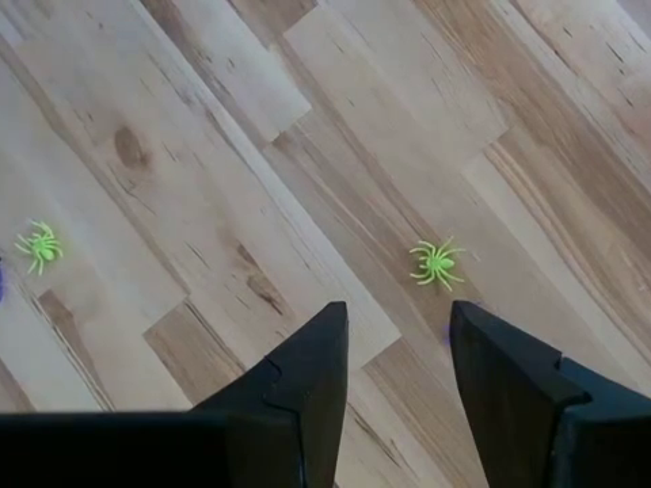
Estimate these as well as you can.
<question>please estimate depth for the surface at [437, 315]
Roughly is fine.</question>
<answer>Roughly 26 centimeters.</answer>
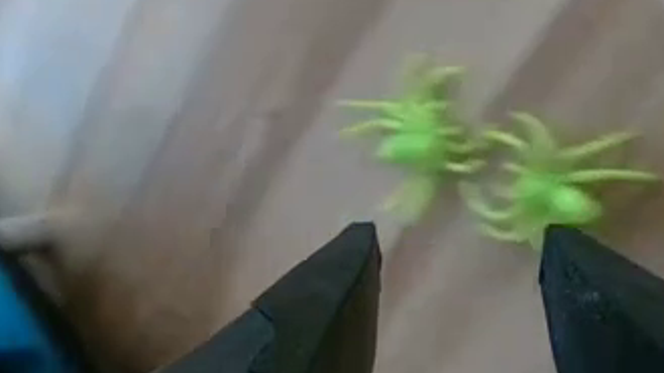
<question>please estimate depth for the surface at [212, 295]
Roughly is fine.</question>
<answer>Roughly 18 centimeters.</answer>
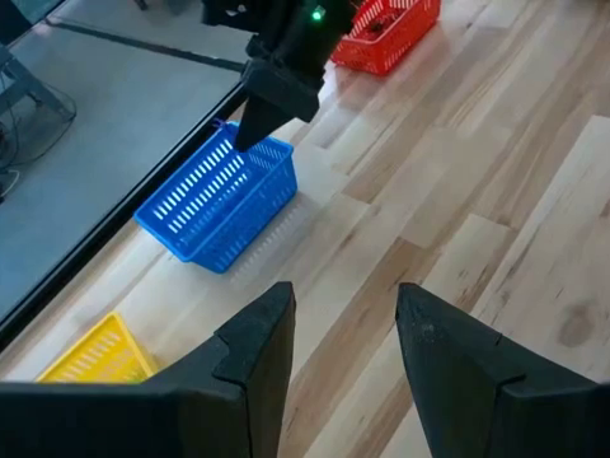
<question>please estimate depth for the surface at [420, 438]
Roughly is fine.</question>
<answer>Roughly 28 centimeters.</answer>
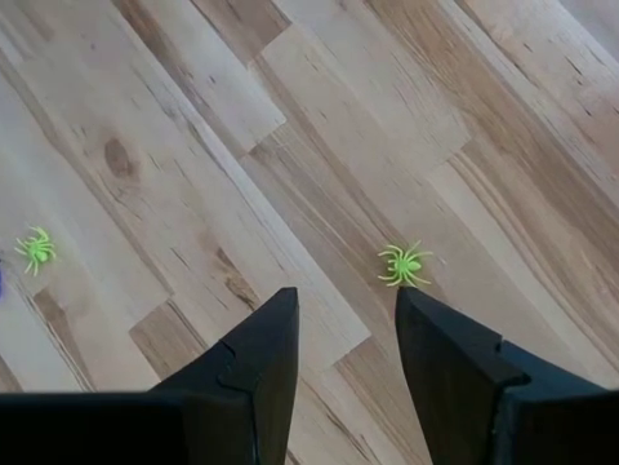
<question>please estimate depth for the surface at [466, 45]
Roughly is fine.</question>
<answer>Roughly 27 centimeters.</answer>
